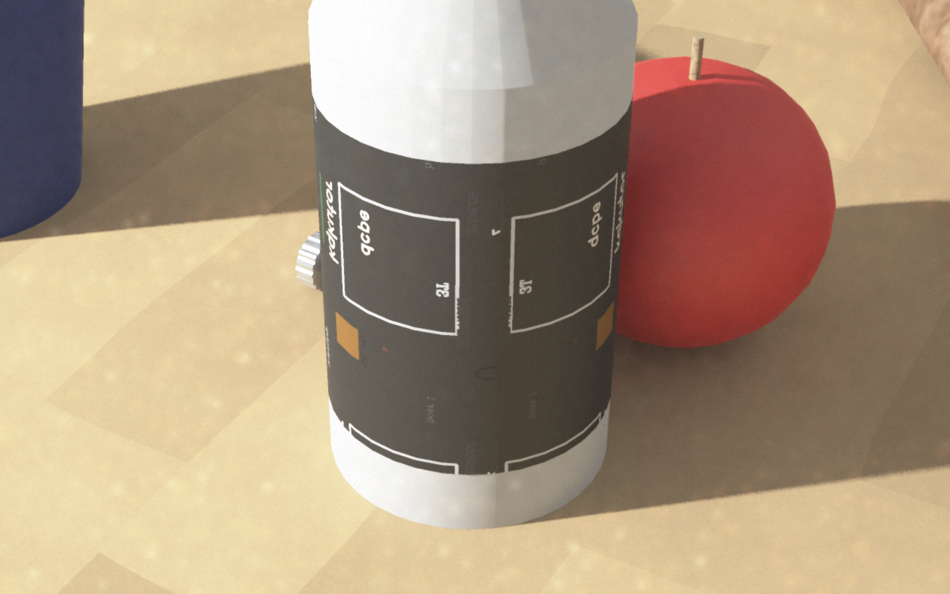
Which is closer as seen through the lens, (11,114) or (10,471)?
(10,471)

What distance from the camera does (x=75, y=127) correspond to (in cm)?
42.5

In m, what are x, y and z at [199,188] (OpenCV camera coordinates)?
(-0.076, -0.030, 0.440)

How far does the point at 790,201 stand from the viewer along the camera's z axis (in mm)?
347

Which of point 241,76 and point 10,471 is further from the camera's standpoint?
point 241,76

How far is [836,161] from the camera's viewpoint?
1.496 feet

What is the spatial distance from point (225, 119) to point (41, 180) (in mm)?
71

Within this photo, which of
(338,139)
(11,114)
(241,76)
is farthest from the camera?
(241,76)

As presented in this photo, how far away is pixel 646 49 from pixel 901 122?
0.282 ft

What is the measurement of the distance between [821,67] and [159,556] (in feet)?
0.919

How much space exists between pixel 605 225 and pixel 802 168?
0.067 m

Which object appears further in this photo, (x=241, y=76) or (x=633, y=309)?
(x=241, y=76)

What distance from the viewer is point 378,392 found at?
1.041ft

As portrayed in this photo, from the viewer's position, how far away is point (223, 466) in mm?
346

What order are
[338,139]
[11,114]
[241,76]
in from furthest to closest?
[241,76] → [11,114] → [338,139]

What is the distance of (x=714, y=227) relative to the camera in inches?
13.44

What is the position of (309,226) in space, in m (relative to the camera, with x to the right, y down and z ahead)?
(-0.044, -0.019, 0.425)

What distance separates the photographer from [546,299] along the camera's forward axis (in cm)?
30.1

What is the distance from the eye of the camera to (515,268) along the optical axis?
0.965 ft

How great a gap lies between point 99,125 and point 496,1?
0.228 metres

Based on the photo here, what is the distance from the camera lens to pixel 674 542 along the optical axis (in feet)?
1.075

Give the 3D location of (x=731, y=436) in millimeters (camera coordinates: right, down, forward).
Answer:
(57, 31, 355)

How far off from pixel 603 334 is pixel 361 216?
5.8 centimetres
